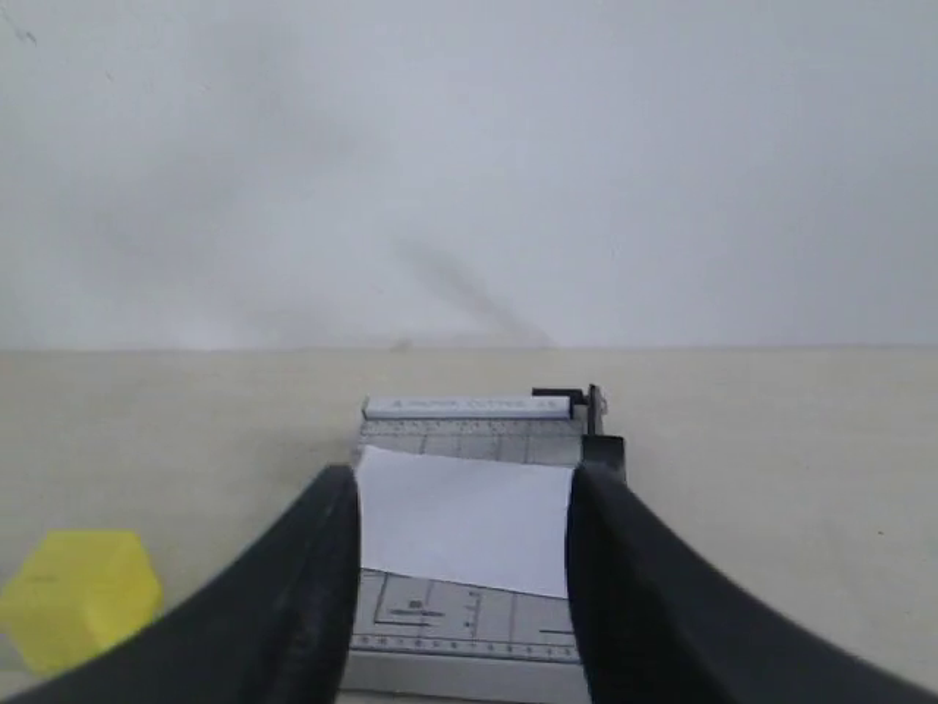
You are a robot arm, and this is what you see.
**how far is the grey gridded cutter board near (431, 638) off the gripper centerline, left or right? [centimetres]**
left 1.6cm

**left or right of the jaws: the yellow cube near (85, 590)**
left

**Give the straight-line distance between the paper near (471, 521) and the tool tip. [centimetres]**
37.0cm

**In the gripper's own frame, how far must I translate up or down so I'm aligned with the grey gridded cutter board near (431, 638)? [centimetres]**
down 23.4cm

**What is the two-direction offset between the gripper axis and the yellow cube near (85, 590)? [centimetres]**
left 21.6cm, down 22.0cm

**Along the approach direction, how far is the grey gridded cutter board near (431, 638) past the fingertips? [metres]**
0.215m

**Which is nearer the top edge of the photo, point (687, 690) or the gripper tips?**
the gripper tips

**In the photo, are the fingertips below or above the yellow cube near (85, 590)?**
above

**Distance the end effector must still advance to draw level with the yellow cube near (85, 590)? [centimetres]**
24.0cm

